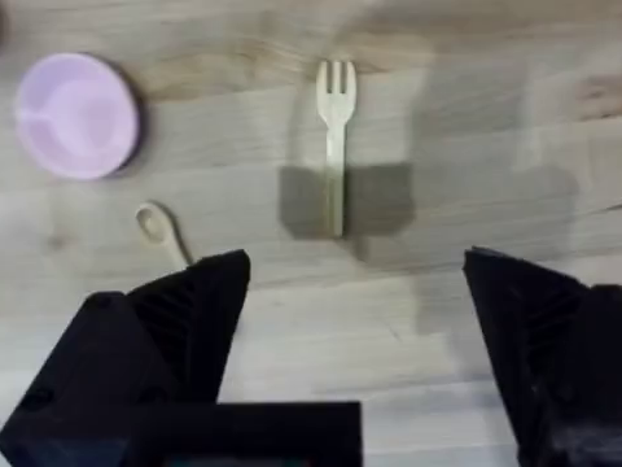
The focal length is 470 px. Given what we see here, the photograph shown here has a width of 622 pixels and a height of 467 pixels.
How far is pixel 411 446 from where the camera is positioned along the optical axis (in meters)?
0.364

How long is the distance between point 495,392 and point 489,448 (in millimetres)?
49

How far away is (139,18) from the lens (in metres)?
0.311

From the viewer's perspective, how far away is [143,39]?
31.3 cm

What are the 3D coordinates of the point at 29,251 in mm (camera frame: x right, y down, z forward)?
(-203, 13, 362)

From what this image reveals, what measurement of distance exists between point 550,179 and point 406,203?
9.4cm

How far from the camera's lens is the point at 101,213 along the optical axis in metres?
0.346

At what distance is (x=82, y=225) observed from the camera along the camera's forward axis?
351 millimetres

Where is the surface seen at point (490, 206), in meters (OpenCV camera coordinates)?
(0.119, -0.018, 0.306)

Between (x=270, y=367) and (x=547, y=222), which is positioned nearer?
(x=547, y=222)

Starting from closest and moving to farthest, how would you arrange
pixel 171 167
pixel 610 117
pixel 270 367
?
pixel 610 117 < pixel 171 167 < pixel 270 367

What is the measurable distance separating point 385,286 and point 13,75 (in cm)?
28.6

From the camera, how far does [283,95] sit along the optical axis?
0.308 m

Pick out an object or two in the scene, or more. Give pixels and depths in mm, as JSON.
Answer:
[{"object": "plate", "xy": [77, 116], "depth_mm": 325}, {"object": "fork", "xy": [336, 140], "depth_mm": 309}]

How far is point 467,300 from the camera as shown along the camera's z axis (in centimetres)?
32.4

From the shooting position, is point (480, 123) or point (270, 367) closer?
point (480, 123)

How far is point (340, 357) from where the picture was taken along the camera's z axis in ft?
1.149

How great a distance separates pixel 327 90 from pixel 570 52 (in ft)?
0.499
